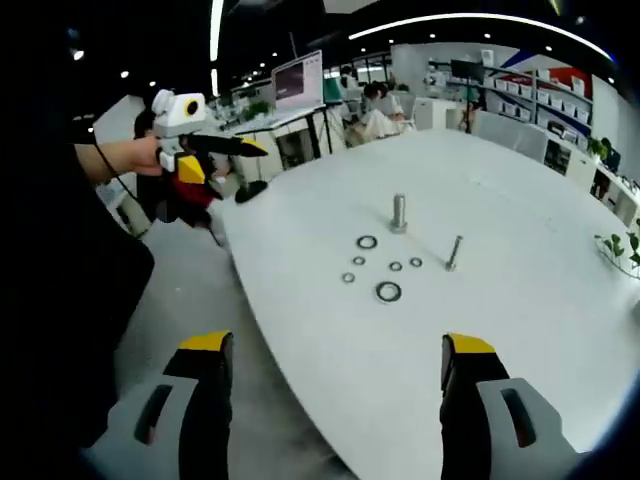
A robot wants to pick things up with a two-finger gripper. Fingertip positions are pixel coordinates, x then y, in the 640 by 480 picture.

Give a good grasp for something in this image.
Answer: [[386, 213], [411, 215]]

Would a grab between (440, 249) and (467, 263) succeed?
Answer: Yes

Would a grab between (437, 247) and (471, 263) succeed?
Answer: Yes

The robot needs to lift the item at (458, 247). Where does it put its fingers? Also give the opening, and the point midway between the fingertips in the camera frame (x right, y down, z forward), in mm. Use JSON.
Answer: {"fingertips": [[444, 251], [463, 261]], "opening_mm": 31, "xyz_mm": [169, 15, 247]}

